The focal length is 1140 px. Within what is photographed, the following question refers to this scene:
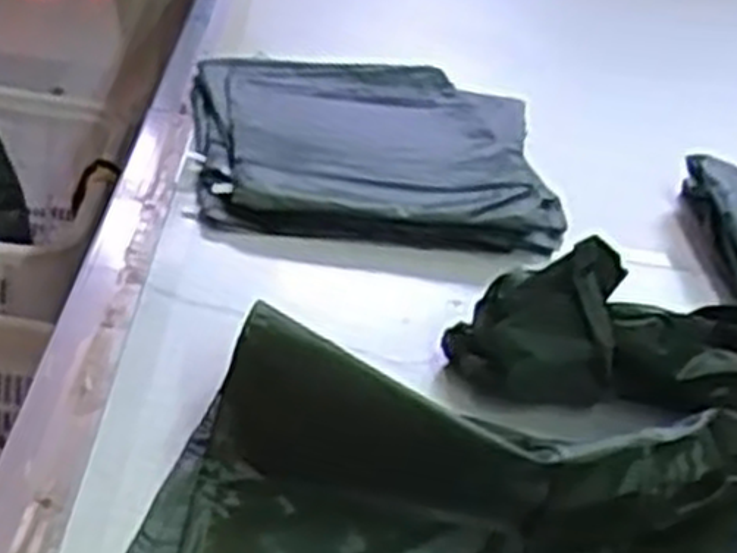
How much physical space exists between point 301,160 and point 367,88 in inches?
8.65

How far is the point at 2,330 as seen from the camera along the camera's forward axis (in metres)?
1.424

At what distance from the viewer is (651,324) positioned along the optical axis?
2.453ft

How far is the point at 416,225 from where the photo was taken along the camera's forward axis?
0.938 m

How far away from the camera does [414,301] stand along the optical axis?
872mm

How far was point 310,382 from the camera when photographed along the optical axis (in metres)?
0.640

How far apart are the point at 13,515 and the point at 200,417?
0.134 metres

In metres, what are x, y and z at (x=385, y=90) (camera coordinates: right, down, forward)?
(0.017, -0.191, 1.176)

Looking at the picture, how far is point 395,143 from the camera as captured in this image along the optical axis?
1093 millimetres

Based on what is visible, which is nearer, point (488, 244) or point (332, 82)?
point (488, 244)

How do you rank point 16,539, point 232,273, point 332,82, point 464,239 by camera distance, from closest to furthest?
point 16,539 < point 232,273 < point 464,239 < point 332,82

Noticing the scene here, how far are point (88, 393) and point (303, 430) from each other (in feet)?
0.462

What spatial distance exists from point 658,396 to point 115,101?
5.208ft

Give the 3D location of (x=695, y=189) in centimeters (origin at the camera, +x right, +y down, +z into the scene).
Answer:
(29.7, -7.9, 106.3)

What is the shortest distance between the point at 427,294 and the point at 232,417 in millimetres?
256

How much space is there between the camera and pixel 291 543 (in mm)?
616

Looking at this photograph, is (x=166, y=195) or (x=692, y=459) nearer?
(x=692, y=459)

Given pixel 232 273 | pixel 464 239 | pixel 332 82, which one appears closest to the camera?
pixel 232 273

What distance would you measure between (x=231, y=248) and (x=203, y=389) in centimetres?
19.4

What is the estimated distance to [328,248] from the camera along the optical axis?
0.911 m

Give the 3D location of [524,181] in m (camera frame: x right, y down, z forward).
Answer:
(0.137, -0.084, 1.020)

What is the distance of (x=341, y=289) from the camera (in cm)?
87.7
